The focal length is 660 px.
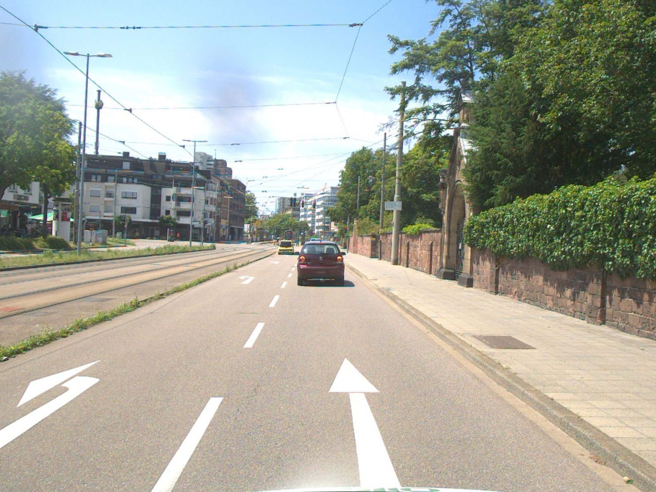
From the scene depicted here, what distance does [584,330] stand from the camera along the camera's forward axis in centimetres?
1085

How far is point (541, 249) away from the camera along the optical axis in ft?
47.4

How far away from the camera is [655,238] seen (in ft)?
31.8

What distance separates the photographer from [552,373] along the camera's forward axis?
7248 millimetres

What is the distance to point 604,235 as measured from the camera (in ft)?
37.2

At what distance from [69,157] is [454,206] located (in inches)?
1539

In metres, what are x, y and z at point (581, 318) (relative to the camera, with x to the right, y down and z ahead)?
(4.89, 1.33, 12.60)

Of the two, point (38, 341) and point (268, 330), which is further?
point (268, 330)

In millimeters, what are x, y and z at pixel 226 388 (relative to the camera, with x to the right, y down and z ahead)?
(-1029, 1372, 6753)

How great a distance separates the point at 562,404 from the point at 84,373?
5.17m

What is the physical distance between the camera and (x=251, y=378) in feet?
23.9

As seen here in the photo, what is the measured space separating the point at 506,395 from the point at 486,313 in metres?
6.79

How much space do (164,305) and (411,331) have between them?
21.9ft

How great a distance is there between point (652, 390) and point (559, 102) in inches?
478

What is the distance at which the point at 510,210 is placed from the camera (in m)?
16.8

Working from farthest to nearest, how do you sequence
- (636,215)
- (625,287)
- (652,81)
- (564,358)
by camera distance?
(652,81)
(625,287)
(636,215)
(564,358)

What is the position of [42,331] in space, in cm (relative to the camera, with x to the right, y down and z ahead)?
(-429, 121, 1010)

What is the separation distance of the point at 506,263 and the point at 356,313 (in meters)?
6.01

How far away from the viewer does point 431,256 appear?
29030 mm

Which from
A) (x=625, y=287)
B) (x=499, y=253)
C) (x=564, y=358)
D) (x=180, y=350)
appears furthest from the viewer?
(x=499, y=253)

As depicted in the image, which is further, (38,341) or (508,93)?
(508,93)

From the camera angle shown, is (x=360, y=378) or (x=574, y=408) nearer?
(x=574, y=408)

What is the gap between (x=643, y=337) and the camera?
9957mm
